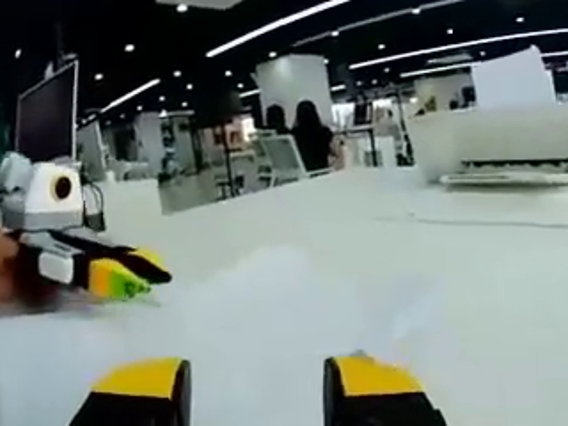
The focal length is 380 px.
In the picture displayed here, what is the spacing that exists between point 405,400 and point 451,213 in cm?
40.2

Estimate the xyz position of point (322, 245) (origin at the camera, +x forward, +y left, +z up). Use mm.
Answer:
(404, -42, -36)

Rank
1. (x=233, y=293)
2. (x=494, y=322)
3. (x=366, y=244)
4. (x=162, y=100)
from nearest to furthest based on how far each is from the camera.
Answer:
(x=494, y=322) → (x=233, y=293) → (x=366, y=244) → (x=162, y=100)

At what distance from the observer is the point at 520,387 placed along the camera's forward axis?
0.469ft

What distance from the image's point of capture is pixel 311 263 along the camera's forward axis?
0.355m

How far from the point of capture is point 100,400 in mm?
73

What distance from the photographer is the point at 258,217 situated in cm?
56.6

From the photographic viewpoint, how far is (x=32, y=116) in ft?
2.693

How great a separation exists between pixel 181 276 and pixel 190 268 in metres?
0.019

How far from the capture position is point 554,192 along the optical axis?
1.441 ft

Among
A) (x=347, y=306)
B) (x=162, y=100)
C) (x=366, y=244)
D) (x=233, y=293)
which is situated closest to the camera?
(x=347, y=306)

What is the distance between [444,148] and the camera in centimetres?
72.0

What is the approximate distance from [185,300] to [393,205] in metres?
0.339

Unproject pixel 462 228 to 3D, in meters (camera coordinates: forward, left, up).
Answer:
(0.383, -0.199, -0.019)

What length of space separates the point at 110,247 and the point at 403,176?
0.573m

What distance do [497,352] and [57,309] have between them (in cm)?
35.4

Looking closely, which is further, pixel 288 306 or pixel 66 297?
pixel 66 297

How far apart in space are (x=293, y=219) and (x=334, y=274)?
21.0 centimetres

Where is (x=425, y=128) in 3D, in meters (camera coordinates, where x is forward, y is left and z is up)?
(0.719, -0.293, 0.170)

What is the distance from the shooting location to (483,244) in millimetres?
327

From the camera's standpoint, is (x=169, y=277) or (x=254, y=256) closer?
(x=169, y=277)

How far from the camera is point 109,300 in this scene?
0.315m
